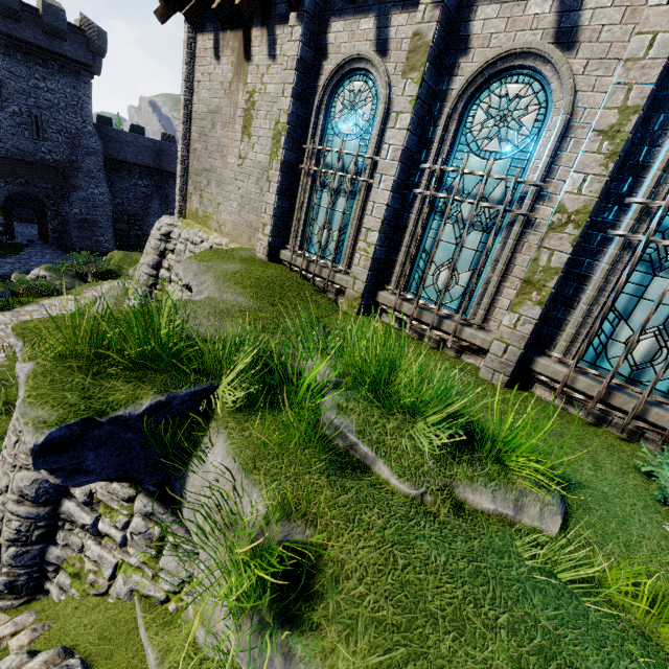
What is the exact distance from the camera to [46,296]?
15.5 meters

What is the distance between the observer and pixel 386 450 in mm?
3191

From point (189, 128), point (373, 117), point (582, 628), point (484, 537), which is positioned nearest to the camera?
point (582, 628)

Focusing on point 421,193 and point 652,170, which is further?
point 421,193

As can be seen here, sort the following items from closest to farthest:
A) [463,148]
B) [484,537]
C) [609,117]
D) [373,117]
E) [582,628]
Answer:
[582,628]
[484,537]
[609,117]
[463,148]
[373,117]

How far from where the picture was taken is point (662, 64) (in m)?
3.72

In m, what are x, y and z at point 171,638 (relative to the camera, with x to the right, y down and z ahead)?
(-1.74, 3.26, 3.59)

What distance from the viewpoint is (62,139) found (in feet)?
89.1

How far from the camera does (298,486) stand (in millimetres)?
2797

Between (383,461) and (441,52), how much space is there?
6332mm

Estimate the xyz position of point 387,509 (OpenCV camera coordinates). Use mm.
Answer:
(434, 1438, 2748)

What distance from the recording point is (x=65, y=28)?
24172 mm

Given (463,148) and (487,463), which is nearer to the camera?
(487,463)

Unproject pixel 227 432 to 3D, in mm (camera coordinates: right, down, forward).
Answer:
(-1021, 931, 3188)

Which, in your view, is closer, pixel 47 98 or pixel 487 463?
pixel 487 463

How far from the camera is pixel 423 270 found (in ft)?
20.9

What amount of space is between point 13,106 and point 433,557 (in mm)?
37556

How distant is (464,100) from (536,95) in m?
1.04

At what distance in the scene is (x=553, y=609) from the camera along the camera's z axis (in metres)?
2.36

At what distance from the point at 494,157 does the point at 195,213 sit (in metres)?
8.94

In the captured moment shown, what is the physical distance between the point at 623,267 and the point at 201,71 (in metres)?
11.2

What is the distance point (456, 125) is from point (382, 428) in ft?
16.9

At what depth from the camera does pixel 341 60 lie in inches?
257
